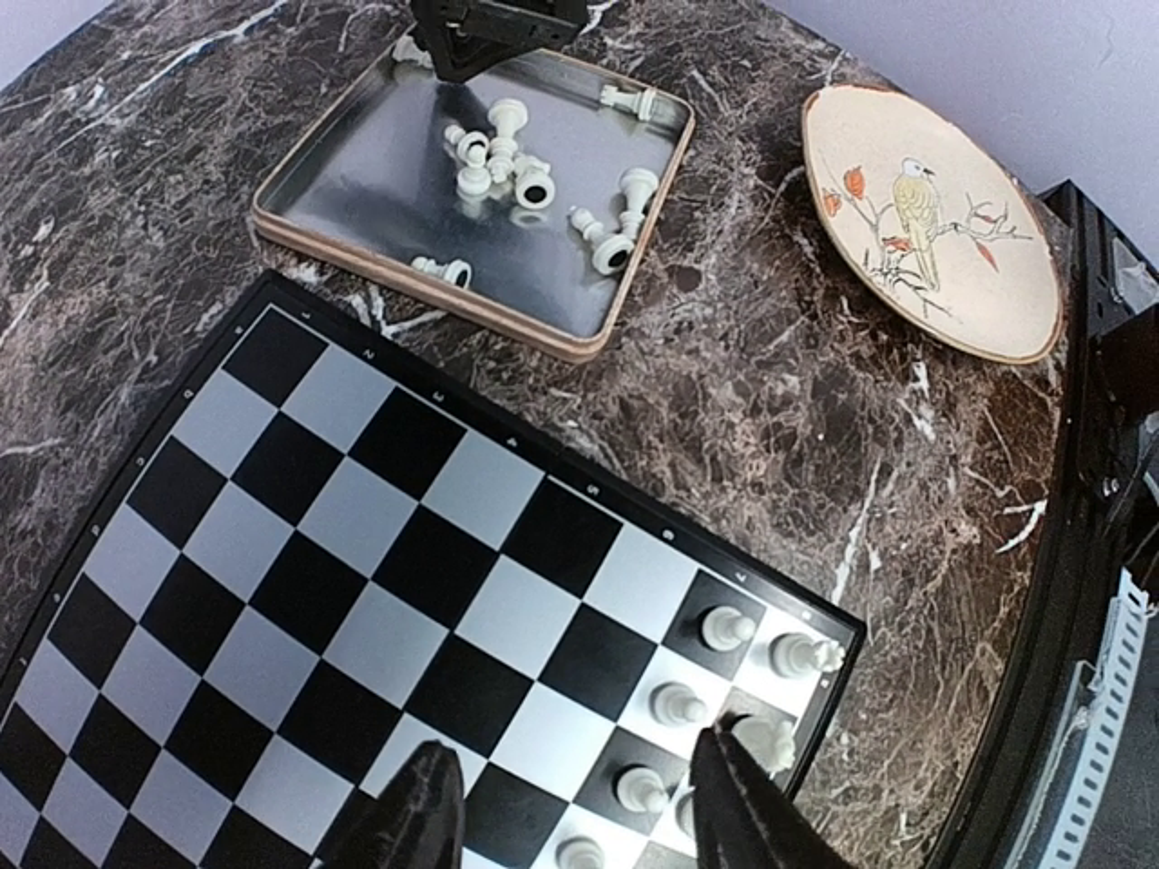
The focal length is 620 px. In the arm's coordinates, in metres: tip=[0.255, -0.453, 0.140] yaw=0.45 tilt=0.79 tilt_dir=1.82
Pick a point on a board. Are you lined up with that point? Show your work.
Board: at (339, 565)
Going straight down, the gripper lands at: (513, 713)
Error right in the image ≈ -0.059 m
Error up in the image ≈ 0.047 m
Image right, in the arm's axes = (cos(yaw), sin(yaw)) = (cos(0.45), sin(0.45)) = (0.900, 0.435)
Image up, in the arm's axes = (-sin(yaw), cos(yaw)) = (-0.435, 0.900)
Move = error right × image right + error up × image up = -0.059 × (0.900, 0.435) + 0.047 × (-0.435, 0.900) = (-0.074, 0.017) m
Goal = tip + move = (0.255, -0.453) + (-0.074, 0.017) = (0.181, -0.436) m
Distance to move = √((-0.074)² + 0.017²) = 0.076 m
Lined up (within 0.02 m)? 0.076 ≥ 0.02, so no
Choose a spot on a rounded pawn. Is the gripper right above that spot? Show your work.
Rounded pawn: at (727, 629)
Going straight down, the gripper lands at: (513, 713)
Error right in the image ≈ 0.070 m
Error up in the image ≈ 0.026 m
Image right, in the arm's axes = (cos(yaw), sin(yaw)) = (cos(0.45), sin(0.45)) = (0.900, 0.435)
Image up, in the arm's axes = (-sin(yaw), cos(yaw)) = (-0.435, 0.900)
Move = error right × image right + error up × image up = 0.070 × (0.900, 0.435) + 0.026 × (-0.435, 0.900) = (0.052, 0.054) m
Goal = tip + move = (0.255, -0.453) + (0.052, 0.054) = (0.307, -0.399) m
Distance to move = √(0.052² + 0.054²) = 0.075 m
Lined up (within 0.02 m)? 0.075 ≥ 0.02, so no
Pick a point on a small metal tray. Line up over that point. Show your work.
Small metal tray: at (359, 198)
Going straight down, the gripper lands at: (513, 713)
Error right in the image ≈ -0.074 m
Error up in the image ≈ 0.213 m
Image right, in the arm's axes = (cos(yaw), sin(yaw)) = (cos(0.45), sin(0.45)) = (0.900, 0.435)
Image up, in the arm's axes = (-sin(yaw), cos(yaw)) = (-0.435, 0.900)
Move = error right × image right + error up × image up = -0.074 × (0.900, 0.435) + 0.213 × (-0.435, 0.900) = (-0.159, 0.160) m
Goal = tip + move = (0.255, -0.453) + (-0.159, 0.160) = (0.096, -0.293) m
Distance to move = √((-0.159)² + 0.160²) = 0.226 m
Lined up already (within 0.02 m)? 0.226 ≥ 0.02, so no
